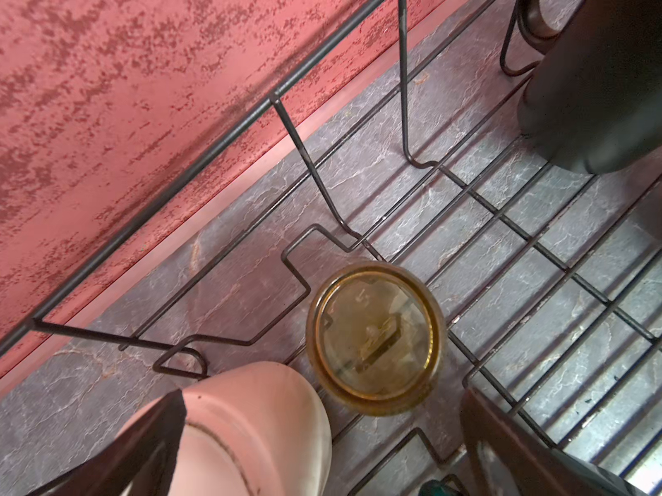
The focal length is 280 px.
Q: my fingertips and the black mug at (627, 81): how far apart in meters?
A: about 0.189 m
